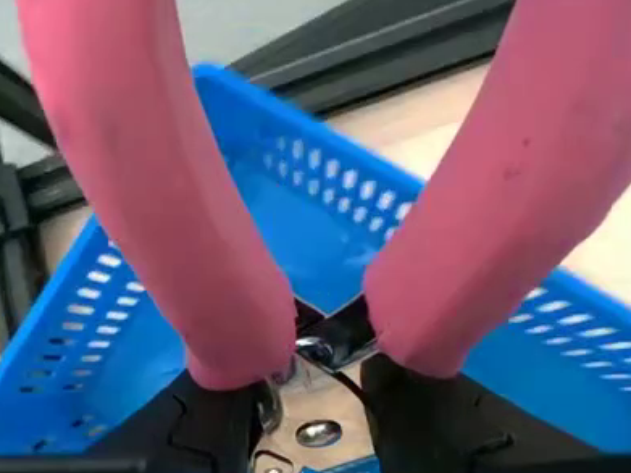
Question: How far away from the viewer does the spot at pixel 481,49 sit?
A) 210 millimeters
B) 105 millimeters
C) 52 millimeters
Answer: A

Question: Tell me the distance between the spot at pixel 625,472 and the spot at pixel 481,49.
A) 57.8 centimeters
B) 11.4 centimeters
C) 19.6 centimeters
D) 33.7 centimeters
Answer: C

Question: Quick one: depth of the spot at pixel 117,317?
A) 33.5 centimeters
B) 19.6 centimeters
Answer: B

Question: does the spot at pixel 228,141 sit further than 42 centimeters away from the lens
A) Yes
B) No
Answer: B

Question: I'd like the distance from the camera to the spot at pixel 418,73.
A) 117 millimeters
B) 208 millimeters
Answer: B

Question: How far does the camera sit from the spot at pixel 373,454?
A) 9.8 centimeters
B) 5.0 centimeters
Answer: A

